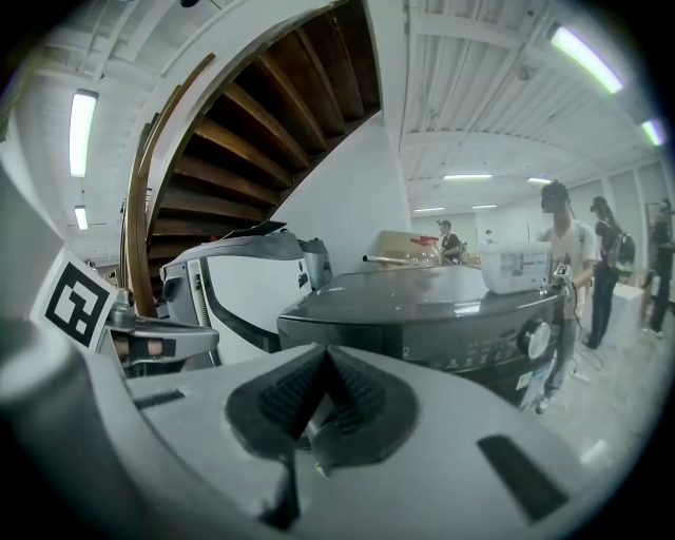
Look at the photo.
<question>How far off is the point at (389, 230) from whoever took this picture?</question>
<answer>Its depth is about 1.572 m.</answer>
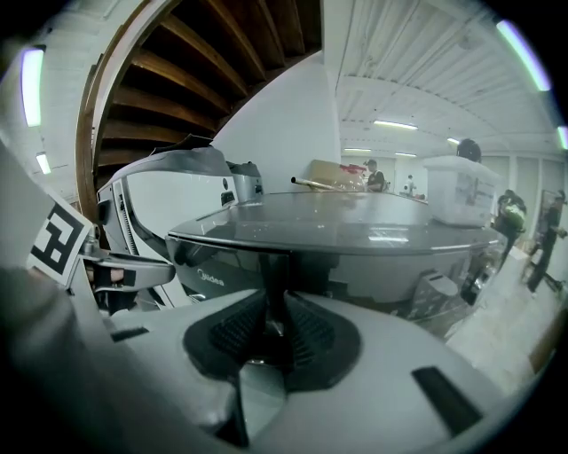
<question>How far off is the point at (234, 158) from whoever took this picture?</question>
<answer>Its depth is about 1.395 m.</answer>
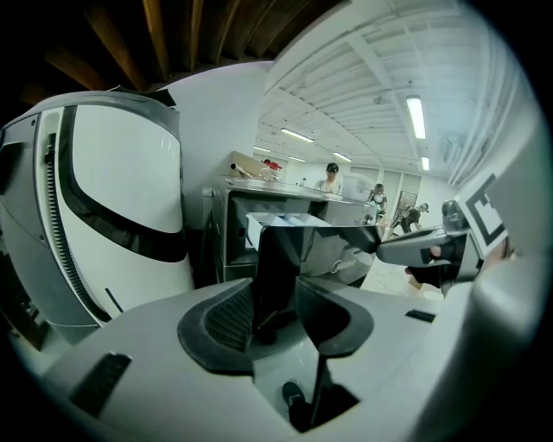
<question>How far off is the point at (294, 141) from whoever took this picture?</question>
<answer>Its depth is about 4.206 m.</answer>
